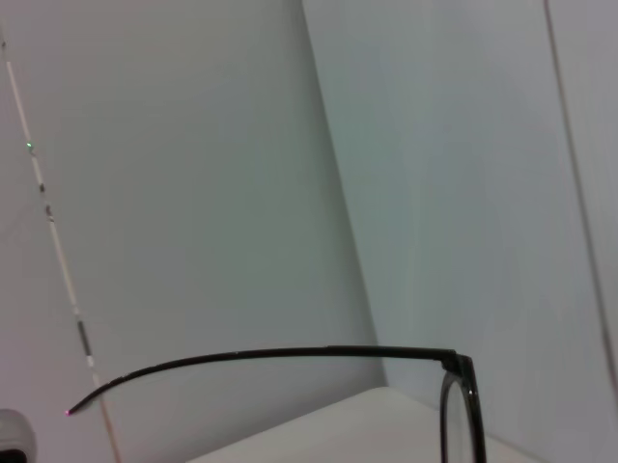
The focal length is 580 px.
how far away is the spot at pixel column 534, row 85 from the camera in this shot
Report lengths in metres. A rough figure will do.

0.49 metres

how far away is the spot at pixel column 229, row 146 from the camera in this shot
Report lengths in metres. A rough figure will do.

0.77 metres

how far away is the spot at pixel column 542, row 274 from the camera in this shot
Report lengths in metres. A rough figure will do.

0.54 metres

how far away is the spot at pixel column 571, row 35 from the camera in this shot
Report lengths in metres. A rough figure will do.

0.45 metres

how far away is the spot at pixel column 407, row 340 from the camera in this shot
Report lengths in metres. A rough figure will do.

0.80 metres

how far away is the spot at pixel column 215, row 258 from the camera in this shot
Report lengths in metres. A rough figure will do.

0.76 metres

